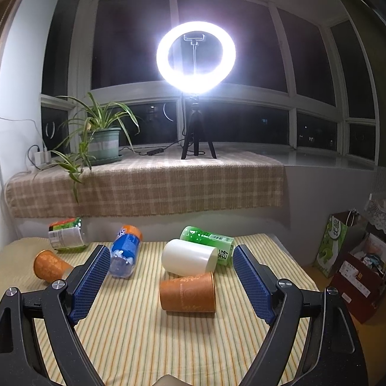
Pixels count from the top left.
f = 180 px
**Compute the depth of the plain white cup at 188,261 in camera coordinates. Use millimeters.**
316

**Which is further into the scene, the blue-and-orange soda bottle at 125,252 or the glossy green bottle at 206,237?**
glossy green bottle

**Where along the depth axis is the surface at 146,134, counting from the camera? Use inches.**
46.3

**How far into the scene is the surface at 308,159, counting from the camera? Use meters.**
0.662

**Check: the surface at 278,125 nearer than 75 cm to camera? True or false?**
False

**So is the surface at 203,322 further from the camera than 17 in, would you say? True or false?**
False

